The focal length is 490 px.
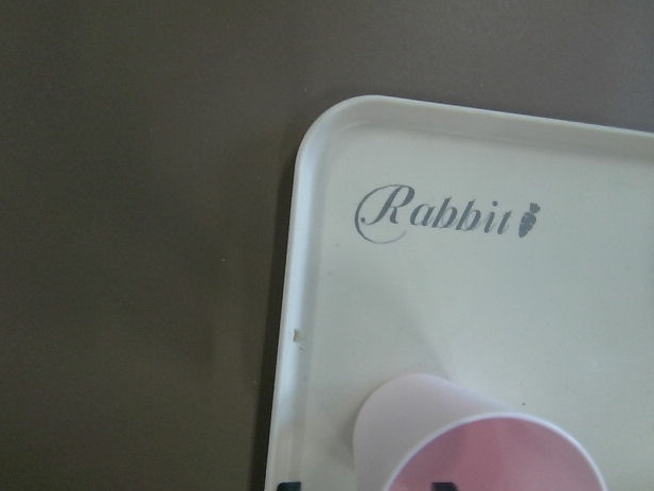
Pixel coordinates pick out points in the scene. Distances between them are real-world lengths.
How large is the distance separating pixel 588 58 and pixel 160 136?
0.683 ft

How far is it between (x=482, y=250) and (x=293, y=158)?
9.9 cm

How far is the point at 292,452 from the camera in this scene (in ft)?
0.727

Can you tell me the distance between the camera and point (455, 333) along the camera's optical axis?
9.08 inches

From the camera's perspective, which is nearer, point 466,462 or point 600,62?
point 466,462

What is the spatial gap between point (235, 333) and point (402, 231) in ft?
0.291

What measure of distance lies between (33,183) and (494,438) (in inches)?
8.97

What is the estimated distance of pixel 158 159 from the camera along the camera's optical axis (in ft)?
0.712

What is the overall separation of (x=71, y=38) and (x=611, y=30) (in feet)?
0.832

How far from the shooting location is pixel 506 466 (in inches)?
8.32

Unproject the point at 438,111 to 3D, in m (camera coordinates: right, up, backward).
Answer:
(0.051, 0.061, -0.226)

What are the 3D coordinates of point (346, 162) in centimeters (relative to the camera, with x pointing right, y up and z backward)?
(0.9, 3.8, -22.5)

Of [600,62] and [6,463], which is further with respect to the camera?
[600,62]

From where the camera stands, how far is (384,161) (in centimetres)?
22.7

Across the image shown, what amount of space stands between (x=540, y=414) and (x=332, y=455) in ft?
0.332

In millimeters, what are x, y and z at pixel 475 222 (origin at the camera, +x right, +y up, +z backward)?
(70, 11, -233)

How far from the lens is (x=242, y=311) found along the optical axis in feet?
0.724

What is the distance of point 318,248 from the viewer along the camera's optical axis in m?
0.223

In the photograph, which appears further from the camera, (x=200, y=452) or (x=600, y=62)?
(x=600, y=62)

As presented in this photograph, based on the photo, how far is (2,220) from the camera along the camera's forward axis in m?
0.210

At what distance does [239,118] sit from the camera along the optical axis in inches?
8.70
